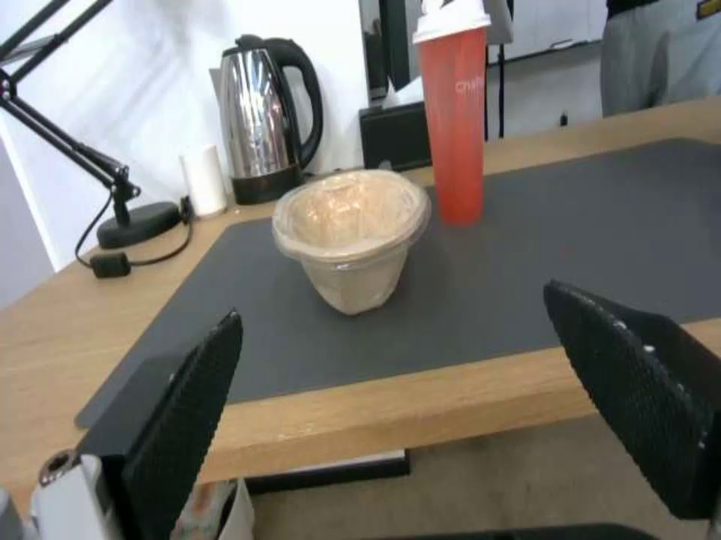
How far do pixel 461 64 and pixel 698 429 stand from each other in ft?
1.297

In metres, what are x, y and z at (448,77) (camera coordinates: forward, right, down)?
(0.414, 0.101, -0.168)

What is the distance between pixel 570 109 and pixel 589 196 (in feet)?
9.881

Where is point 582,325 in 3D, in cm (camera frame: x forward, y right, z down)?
(10.2, 6.2, 1.0)

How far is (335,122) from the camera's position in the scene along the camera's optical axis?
84.6 cm

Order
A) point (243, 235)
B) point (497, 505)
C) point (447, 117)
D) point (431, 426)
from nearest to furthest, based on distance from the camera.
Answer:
1. point (431, 426)
2. point (447, 117)
3. point (243, 235)
4. point (497, 505)

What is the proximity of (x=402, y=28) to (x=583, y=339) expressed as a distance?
0.897 meters

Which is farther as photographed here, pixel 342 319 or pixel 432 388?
pixel 342 319

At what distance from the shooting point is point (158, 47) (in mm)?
792

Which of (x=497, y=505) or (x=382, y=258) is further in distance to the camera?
(x=497, y=505)

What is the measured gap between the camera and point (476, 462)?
4.283 feet

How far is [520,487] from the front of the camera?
1.209 m

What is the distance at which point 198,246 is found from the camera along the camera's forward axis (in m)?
0.598

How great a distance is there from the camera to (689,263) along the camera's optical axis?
0.324 metres

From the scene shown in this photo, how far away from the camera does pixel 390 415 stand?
0.247 metres

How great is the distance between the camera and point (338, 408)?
26.1cm

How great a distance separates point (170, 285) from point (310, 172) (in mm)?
455

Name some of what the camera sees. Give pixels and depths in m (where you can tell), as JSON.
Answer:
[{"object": "tan bowl", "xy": [349, 232]}, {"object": "red cup", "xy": [454, 121], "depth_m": 0.431}]
